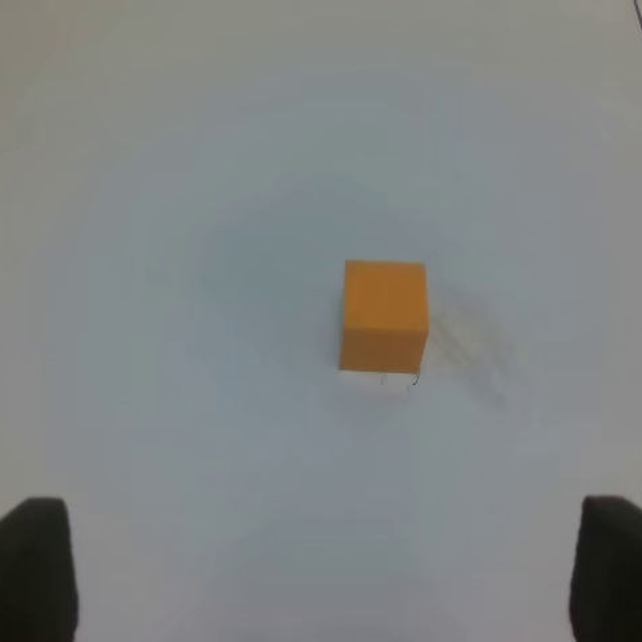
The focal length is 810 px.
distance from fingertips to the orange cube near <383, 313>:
25.4 cm
